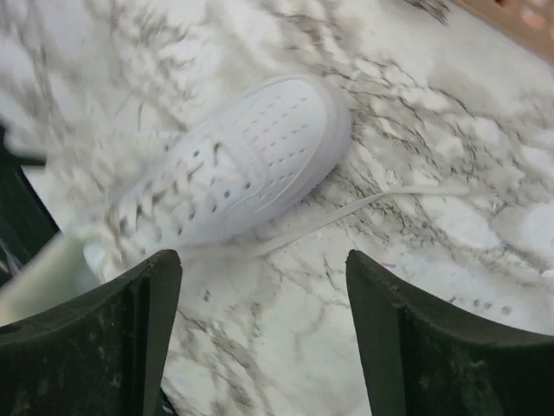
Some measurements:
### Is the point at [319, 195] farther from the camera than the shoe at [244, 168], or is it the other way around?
The point at [319, 195].

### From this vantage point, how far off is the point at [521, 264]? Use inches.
10.1 in.

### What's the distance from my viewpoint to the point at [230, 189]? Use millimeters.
240 mm.

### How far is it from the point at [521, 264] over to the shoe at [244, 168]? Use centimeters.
20.0 cm.

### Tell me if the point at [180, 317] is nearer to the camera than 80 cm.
Yes.

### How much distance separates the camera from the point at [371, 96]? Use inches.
11.3 in.

